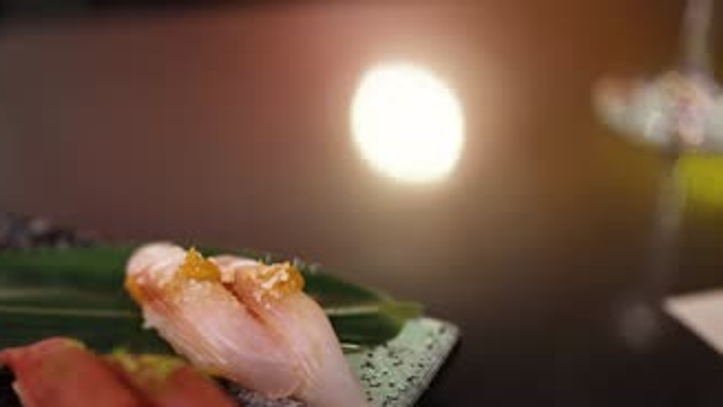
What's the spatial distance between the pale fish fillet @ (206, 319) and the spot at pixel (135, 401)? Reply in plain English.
Roughly 0.07 m in a straight line.

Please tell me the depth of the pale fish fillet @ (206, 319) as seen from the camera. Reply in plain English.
Approximately 0.55 m.

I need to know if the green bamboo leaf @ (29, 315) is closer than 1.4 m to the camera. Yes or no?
Yes

